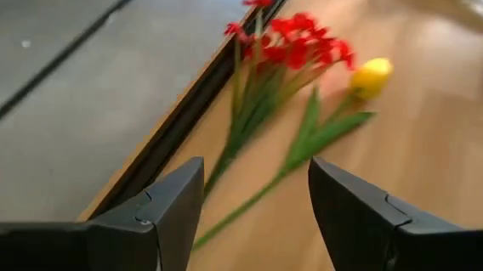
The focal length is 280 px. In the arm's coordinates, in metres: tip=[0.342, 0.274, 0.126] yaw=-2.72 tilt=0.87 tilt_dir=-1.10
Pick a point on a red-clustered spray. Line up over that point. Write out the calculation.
Red-clustered spray: pixel (294, 42)
Going straight down, the gripper lands at: (258, 226)
Gap right in the image ≈ 0.049 m
Gap up in the image ≈ 0.185 m
Image right, in the arm's axes = (cos(yaw), sin(yaw)) = (cos(-2.72), sin(-2.72)) = (-0.912, -0.409)
Image up, in the arm's axes = (-sin(yaw), cos(yaw)) = (0.409, -0.912)
Move = gap right · image right + gap up · image up = 0.049 · (-0.912, -0.409) + 0.185 · (0.409, -0.912) = (0.031, -0.189) m
Goal = tip + move = (0.342, 0.274) + (0.031, -0.189) = (0.373, 0.085) m
Distance to move = √(0.031² + (-0.189)²) = 0.192 m
Lined up to begin with (within 0.02 m)? 0.192 ≥ 0.02, so no
